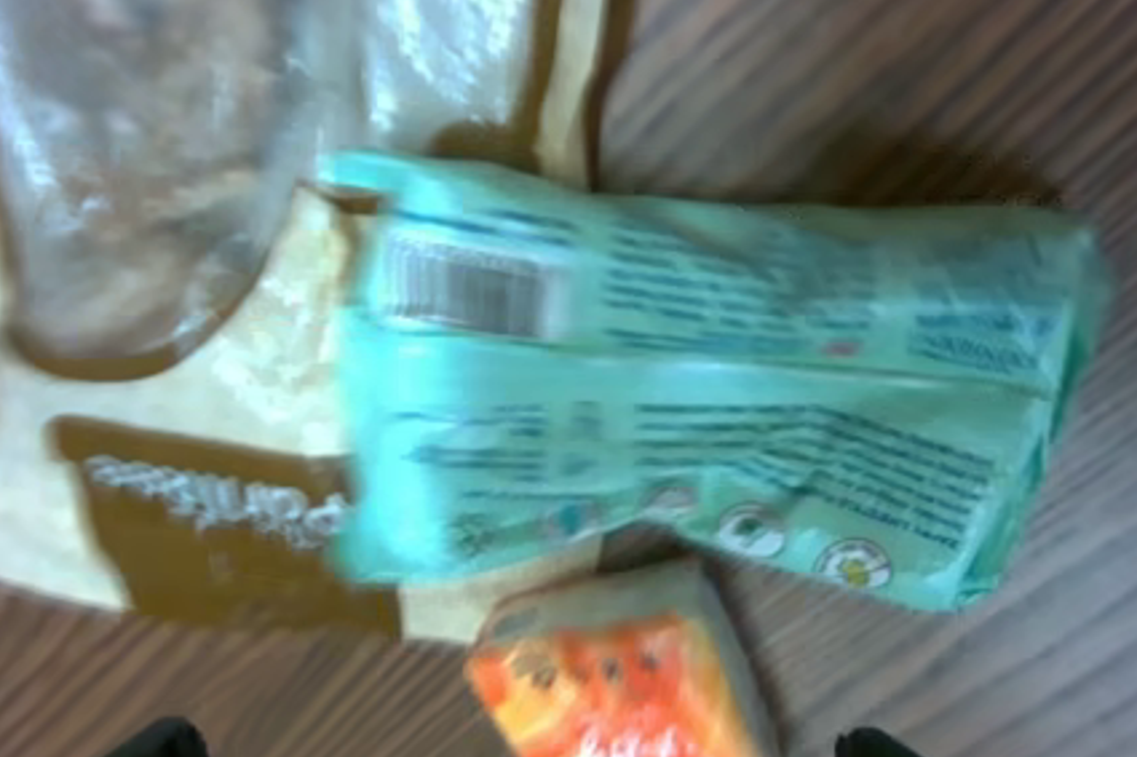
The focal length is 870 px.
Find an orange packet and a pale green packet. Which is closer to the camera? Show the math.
Orange packet: pixel (605, 667), depth ~ 17.5 cm
Pale green packet: pixel (771, 378), depth ~ 13.5 cm
Comparison: 13.5 < 17.5
Closer to the camera: pale green packet
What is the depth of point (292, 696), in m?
0.229
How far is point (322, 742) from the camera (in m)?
0.235
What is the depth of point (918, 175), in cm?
14.8
